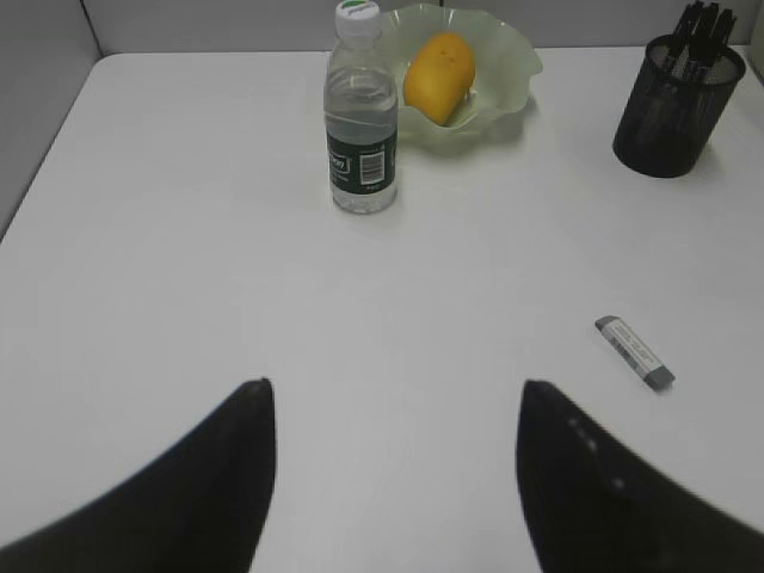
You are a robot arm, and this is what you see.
Find the depth of the grey-tipped eraser. (in inches) -> ~16in
The grey-tipped eraser sits on which side of the fingers, left or right? -> Right
